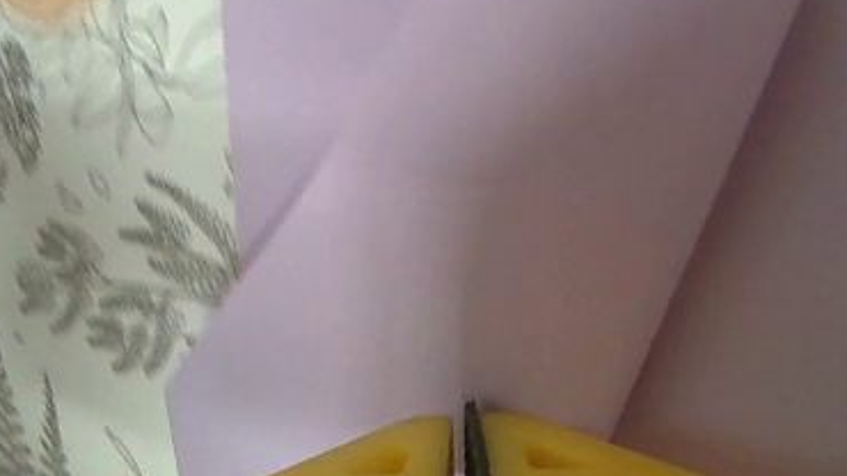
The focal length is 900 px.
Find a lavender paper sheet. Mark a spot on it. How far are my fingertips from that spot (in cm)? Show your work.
Where the fingertips would meet: pixel (466, 454), depth ≈ 9.3 cm
Lavender paper sheet: pixel (518, 181), depth ≈ 8.5 cm
Forward = object depth - fingertip depth = 8.5 - 9.3 = -0.8 cm
Right of the fingertips ≈ 0.5 cm
Down from the fingertips ≈ -2.9 cm
Distance = √(forward² + right² + down²) = √((-0.8)² + 0.5² + (-2.9)²) = 3.0 cm
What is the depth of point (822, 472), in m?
0.078
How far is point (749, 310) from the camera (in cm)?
7.9
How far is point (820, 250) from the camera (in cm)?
7.5
